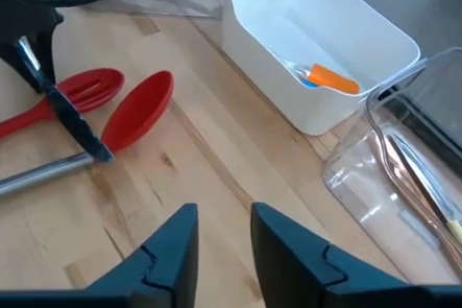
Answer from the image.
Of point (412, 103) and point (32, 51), point (32, 51) is higher.
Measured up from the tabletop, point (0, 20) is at 10.4 centimeters.
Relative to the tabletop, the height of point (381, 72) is 3.7 centimeters.
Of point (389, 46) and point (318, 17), point (318, 17) is lower.
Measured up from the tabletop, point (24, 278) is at 0.0 centimeters.
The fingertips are 19.3 centimeters off the tabletop.
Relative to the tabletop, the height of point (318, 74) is 2.3 centimeters.
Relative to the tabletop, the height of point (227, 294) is 0.0 centimeters.
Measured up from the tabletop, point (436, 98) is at 2.4 centimeters.
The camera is 29.4 centimeters above the tabletop.
